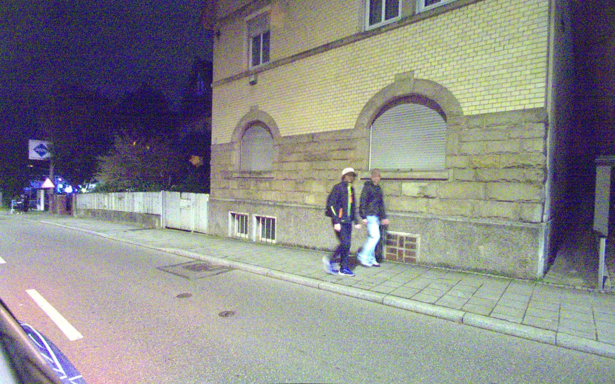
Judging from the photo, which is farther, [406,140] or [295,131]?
[295,131]

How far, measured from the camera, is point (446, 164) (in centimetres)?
608

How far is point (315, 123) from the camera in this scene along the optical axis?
7942mm

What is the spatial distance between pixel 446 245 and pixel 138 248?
800cm

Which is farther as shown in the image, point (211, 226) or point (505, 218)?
point (211, 226)

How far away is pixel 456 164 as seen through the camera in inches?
226

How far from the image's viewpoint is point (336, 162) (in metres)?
7.45

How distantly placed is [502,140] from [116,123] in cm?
3254

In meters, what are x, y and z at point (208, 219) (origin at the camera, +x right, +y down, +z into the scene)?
(-3.23, 0.94, 10.91)

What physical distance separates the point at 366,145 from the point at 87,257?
7.18 metres

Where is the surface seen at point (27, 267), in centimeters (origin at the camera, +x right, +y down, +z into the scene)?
(-584, 158, 676)

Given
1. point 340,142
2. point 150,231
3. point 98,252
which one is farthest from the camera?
point 150,231

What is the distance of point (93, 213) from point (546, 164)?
2132 cm

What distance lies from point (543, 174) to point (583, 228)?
23.3 ft

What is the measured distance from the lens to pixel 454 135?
5.78 metres

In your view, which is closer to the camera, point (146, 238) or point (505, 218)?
point (505, 218)

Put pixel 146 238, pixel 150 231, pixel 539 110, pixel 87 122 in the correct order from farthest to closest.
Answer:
pixel 87 122
pixel 150 231
pixel 146 238
pixel 539 110

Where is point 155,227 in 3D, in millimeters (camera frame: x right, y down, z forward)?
(-6126, 1481, 13331)

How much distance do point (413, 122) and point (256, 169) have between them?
4932 mm

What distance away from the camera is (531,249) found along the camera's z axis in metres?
5.00

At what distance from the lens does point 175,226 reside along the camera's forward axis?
41.7 feet

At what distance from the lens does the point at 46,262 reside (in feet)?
24.0

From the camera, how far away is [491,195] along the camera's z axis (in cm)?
535
